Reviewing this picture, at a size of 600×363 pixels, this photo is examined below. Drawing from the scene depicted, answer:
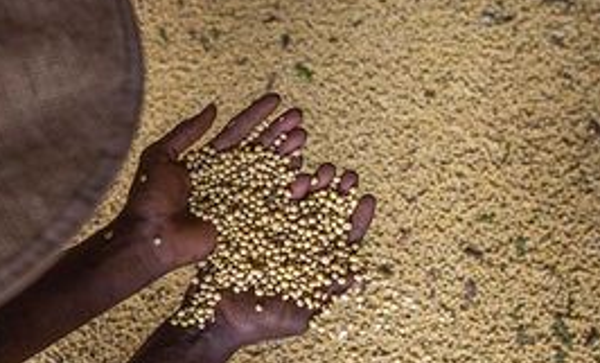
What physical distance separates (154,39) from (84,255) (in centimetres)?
53

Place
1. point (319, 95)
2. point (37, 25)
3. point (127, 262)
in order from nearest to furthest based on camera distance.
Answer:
point (37, 25) → point (127, 262) → point (319, 95)

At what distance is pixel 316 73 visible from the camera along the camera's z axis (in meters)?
1.73

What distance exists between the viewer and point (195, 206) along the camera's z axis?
145cm

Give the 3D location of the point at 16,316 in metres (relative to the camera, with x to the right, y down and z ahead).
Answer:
(-0.33, 0.16, 1.37)

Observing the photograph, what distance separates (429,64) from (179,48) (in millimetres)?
385

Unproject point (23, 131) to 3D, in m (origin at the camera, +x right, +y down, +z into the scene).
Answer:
(-0.19, -0.04, 0.82)

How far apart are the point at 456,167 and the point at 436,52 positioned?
0.59 feet

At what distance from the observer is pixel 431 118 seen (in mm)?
1661

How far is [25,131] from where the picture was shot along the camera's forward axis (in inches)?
32.4

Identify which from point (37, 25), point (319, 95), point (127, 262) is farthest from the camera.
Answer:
point (319, 95)

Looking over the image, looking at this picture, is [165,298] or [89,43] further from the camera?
[165,298]

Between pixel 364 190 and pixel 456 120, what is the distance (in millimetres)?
157

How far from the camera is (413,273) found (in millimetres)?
1561

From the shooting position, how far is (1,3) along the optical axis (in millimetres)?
850

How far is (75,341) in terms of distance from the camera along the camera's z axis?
1645 millimetres

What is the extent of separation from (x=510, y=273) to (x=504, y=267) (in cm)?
1

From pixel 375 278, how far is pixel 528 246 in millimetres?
193

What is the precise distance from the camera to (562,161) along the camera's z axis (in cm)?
159

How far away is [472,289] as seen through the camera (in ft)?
5.05

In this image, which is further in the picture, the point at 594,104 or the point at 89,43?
the point at 594,104

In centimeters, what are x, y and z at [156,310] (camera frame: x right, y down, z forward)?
(-19, 18, 162)

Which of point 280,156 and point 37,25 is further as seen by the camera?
point 280,156
